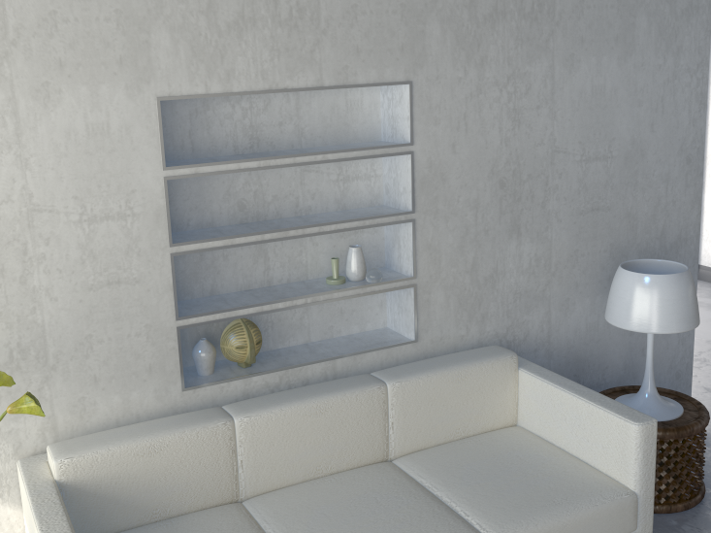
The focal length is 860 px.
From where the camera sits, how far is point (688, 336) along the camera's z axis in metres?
4.03

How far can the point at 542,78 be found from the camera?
335 centimetres

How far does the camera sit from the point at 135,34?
2.60 m

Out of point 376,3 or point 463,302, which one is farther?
point 463,302

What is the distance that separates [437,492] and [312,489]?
0.41 m

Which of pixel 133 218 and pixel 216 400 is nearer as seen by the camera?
pixel 133 218

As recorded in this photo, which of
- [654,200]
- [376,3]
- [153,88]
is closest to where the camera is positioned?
[153,88]

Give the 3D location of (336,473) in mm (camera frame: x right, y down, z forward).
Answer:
(-68, 714, 2989)

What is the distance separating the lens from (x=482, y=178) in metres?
3.32

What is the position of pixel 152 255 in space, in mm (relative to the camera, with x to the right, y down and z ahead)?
(-658, -35, 2771)

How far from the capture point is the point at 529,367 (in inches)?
129

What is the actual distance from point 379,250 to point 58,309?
1.29 m

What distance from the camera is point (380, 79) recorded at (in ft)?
9.93

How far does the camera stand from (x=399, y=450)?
3099mm

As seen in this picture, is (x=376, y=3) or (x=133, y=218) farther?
(x=376, y=3)

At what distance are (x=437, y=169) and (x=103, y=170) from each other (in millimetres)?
1233

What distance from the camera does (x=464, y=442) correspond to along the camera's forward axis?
3.17 metres

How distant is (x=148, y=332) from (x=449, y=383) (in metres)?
1.09

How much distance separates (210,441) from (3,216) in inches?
37.1

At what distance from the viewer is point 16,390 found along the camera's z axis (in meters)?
2.65

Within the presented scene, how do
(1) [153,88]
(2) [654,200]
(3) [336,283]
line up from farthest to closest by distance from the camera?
1. (2) [654,200]
2. (3) [336,283]
3. (1) [153,88]

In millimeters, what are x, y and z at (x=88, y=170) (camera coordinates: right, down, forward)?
(-823, -296, 2620)

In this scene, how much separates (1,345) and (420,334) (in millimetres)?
1518
